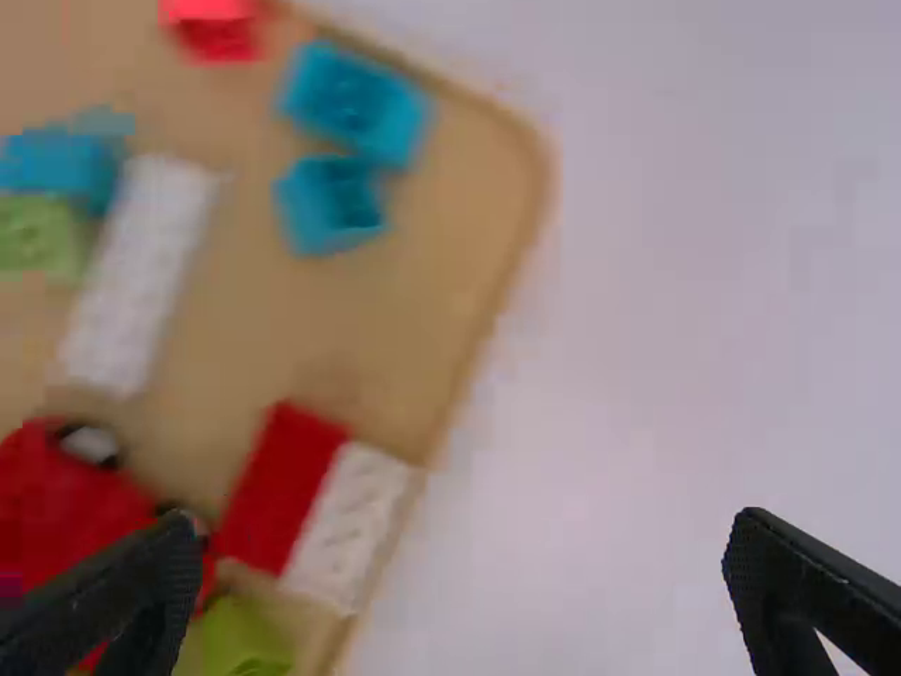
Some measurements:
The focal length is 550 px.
Question: Give the two-axis move, ignoring depth, that centers the gripper on the green block at pixel (45, 238). Round it.
Answer: 16 centimeters left, then 2 centimeters up

Question: how far till the fingertips are even with the green block at pixel (45, 238)
Round it.
Answer: about 14 centimeters

